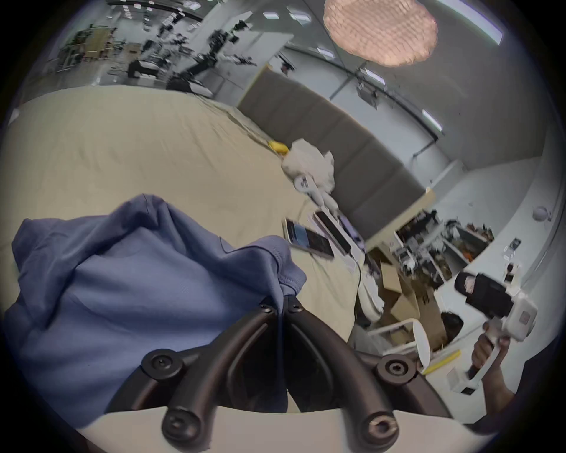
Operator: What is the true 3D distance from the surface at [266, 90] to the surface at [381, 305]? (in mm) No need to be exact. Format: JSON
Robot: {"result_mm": 1587}
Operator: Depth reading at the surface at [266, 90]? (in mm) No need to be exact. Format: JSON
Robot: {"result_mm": 744}
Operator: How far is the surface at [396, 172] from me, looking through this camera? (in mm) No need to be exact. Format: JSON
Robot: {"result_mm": 553}
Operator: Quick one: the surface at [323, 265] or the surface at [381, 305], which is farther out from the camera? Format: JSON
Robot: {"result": "surface at [381, 305]"}
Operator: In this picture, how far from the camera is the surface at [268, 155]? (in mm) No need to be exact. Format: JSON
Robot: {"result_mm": 592}
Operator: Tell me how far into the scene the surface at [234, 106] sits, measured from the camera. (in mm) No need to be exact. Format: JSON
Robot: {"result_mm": 881}
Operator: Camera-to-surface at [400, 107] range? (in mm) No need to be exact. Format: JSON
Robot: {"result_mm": 3561}
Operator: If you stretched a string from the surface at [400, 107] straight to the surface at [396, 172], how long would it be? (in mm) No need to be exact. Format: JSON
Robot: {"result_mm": 5769}
